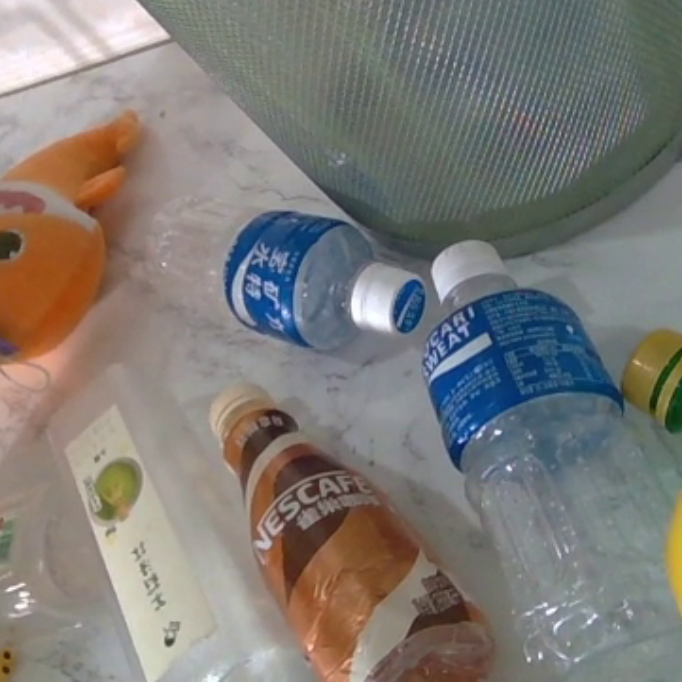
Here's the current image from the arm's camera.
Query: To separate the blue-labelled bottle at 524,397 from the gripper, is it good advice to move the blue-labelled bottle at 524,397 toward the camera image's left?
Result: No.
Query: If this image loads line by line from the top down, which of the brown coffee bottle at 337,548 or the blue-labelled bottle at 524,397 appears on screen first?
Result: The blue-labelled bottle.
Query: Does the blue-labelled bottle at 524,397 fall inside the right half of the frame?
Result: Yes.
